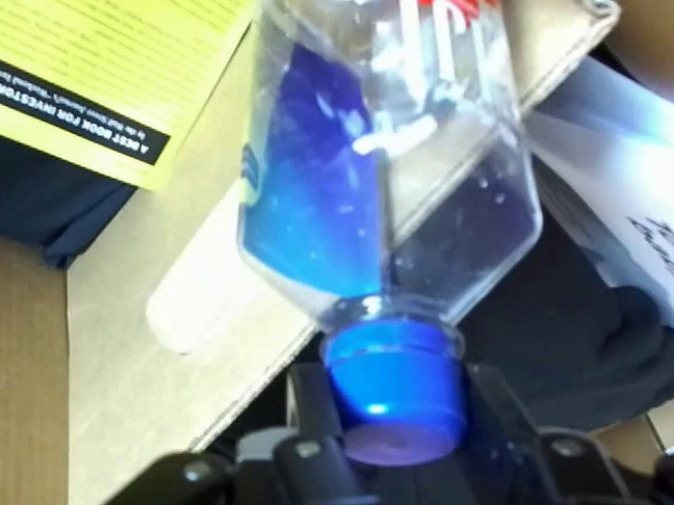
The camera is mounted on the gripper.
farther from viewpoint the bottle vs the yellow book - The yellow book
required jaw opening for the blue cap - 26mm
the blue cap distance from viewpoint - 153mm
